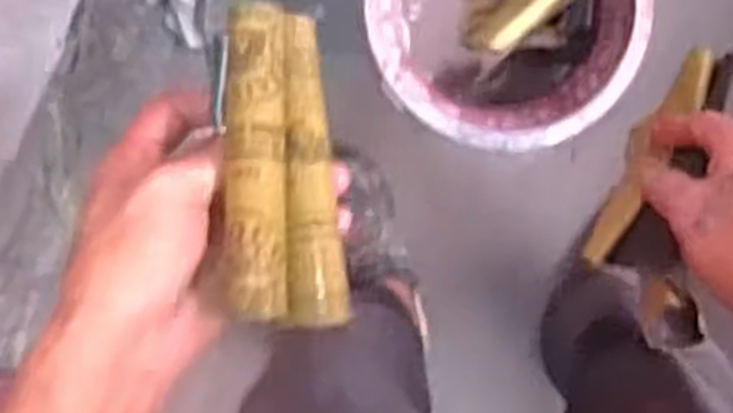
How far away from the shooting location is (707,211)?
530 mm

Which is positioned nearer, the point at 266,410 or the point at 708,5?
the point at 266,410

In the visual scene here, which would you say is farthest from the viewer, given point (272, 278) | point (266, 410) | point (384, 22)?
point (384, 22)

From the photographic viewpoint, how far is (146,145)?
51.5 cm

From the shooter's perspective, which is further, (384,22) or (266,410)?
(384,22)

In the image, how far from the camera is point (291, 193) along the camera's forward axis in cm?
50.2

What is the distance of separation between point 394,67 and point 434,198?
27.5cm

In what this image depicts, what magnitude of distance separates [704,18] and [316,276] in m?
0.908

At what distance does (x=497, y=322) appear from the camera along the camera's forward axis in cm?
128.0

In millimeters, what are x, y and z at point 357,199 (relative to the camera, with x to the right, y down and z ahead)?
(-10, -8, 1280)

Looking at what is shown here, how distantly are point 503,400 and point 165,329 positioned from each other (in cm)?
85.7

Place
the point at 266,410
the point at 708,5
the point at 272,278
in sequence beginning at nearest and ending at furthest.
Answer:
the point at 272,278
the point at 266,410
the point at 708,5

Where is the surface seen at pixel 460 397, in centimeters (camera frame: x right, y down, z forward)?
(10.9, 21.9, 128.8)

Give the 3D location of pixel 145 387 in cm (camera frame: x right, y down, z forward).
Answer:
(-8.7, 7.1, 45.7)

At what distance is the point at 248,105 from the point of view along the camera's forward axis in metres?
0.487

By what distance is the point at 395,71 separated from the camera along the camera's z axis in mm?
1074

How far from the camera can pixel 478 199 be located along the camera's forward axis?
4.238 ft

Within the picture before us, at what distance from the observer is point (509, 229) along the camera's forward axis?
4.189 feet

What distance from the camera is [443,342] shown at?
1.301 meters

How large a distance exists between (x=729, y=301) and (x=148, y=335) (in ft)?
0.853

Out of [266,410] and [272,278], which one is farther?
[266,410]

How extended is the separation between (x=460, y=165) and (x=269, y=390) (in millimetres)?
566

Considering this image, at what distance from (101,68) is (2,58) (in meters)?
0.200
